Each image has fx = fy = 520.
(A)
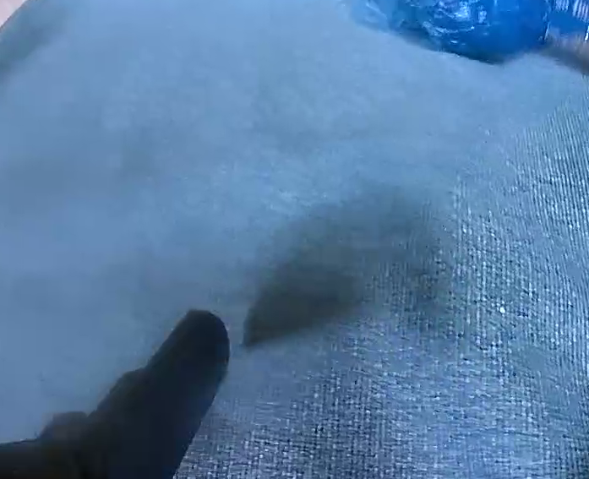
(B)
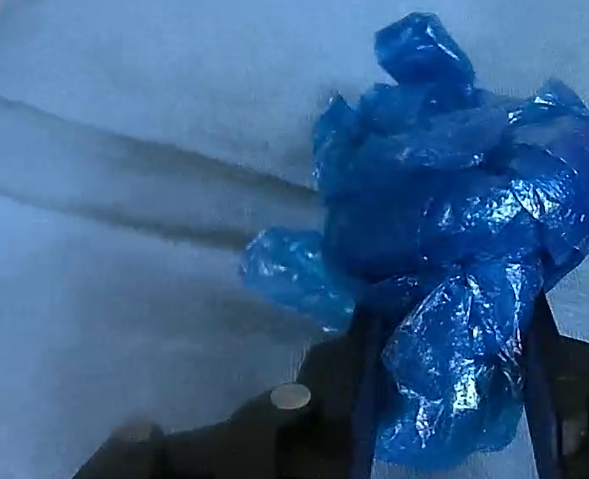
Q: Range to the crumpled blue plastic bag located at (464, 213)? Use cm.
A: The crumpled blue plastic bag located at (464, 213) sits about 9 cm away.
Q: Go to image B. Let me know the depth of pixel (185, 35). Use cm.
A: Around 24 cm.
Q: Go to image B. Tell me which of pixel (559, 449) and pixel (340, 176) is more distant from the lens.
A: That's pixel (340, 176).
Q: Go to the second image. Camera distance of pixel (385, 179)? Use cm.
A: Pixel (385, 179) sits about 10 cm away.
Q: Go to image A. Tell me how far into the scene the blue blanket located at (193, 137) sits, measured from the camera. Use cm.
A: 18 cm or so.
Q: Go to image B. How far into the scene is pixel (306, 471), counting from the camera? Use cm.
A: Roughly 7 cm from the viewpoint.
